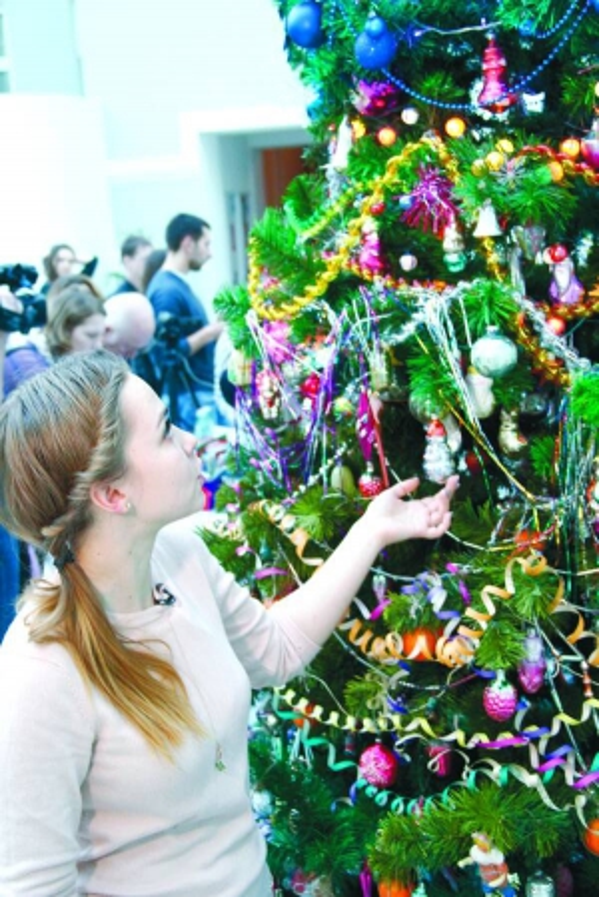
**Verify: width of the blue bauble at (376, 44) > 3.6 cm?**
Yes

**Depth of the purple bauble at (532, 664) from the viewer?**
239 cm

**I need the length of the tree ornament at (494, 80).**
12 cm

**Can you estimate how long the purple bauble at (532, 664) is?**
9 cm

